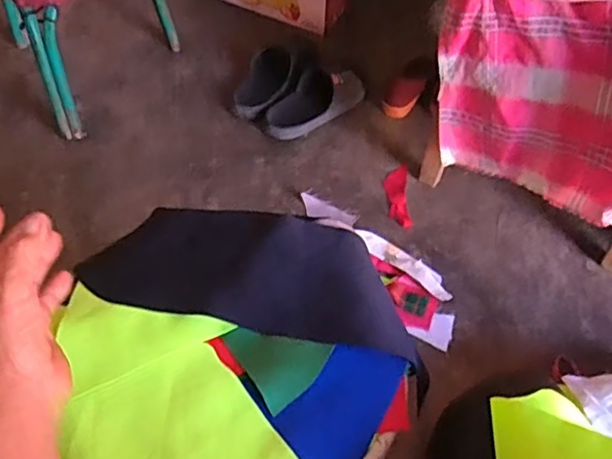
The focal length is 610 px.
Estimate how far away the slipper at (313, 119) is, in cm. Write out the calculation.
Opposite edges: (265, 130), (357, 76)
Physical size across the view ≈ 21.1 cm
Apparent size = √((357 − 265)² + (130 − 76)²) = 107 px
Distance from the camera = focal length × physical size ÷ apparent size = 610 × 21.1 ÷ 107 = 120.3 cm
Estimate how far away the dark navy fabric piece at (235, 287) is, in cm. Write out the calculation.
Opposite edges: (78, 265), (429, 383)
Physical size across the view ≈ 32.0 cm
Apparent size = √((429 − 78)² + (383 − 265)²) = 370 px
Distance from the camera = focal length × physical size ÷ apparent size = 610 × 32.0 ÷ 370 = 52.8 cm
